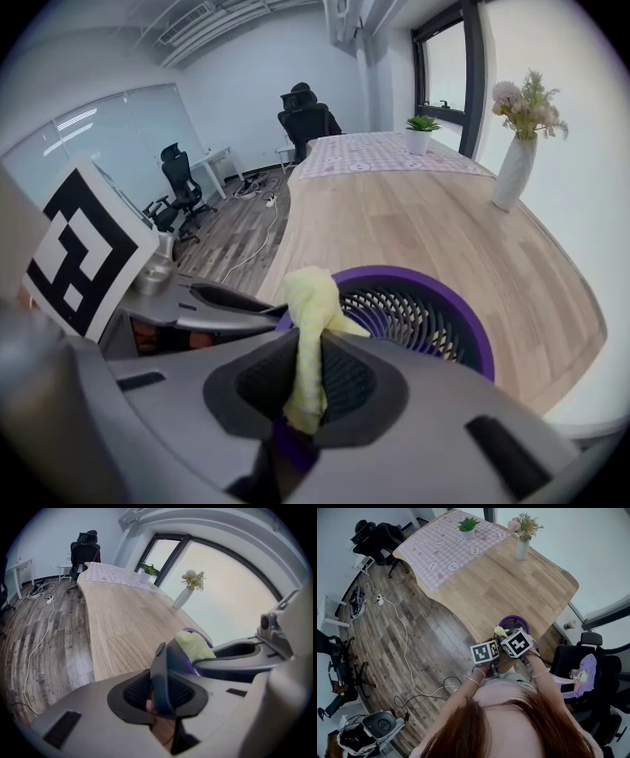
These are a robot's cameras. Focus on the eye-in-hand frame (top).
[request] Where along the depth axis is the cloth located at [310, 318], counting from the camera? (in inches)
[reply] 4.0
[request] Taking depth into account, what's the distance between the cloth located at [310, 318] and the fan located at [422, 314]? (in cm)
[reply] 9.5
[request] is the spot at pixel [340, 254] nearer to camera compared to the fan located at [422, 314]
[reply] No.
